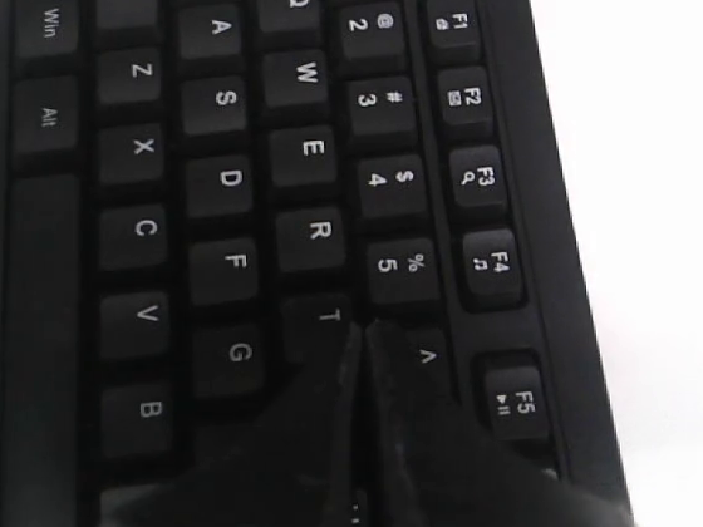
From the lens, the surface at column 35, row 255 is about 0.134 metres away.
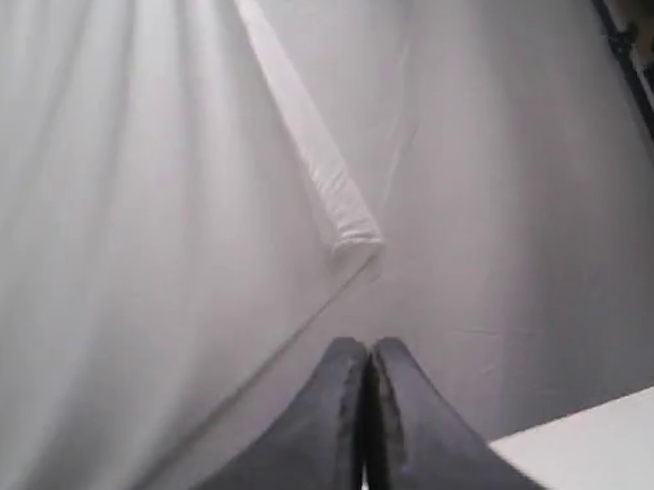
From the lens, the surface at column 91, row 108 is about 1.219 metres away.
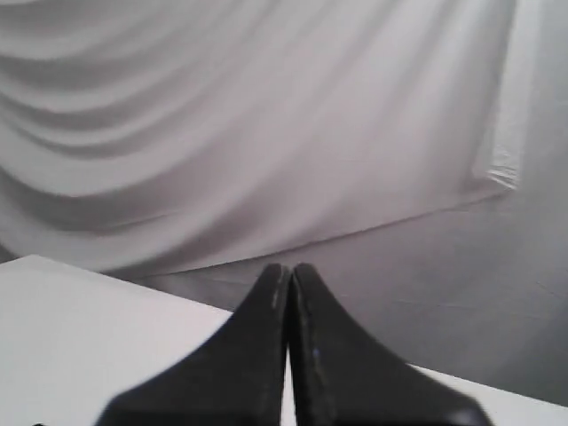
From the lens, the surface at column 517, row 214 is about 1.026 metres away.
